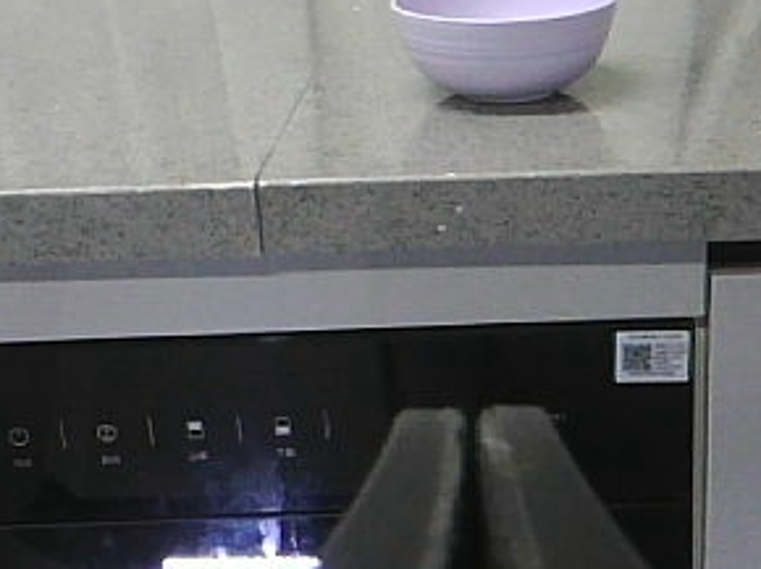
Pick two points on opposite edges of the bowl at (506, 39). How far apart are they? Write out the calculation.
Real span ≈ 11.5 cm
Opposite edges: (402, 39), (604, 39)
Span in pixels = 604 - 402 = 202 px
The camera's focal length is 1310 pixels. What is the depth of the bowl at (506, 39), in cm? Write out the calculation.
Depth = focal length * real span / span in pixels = 1310 * 11.5 / 202 = 74.6 cm
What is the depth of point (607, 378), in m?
0.701
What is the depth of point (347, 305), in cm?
68.4
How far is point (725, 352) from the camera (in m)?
0.689
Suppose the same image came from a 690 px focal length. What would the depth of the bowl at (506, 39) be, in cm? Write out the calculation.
Depth = focal length * real span / span in pixels = 690 * 11.5 / 202 = 39.3 cm
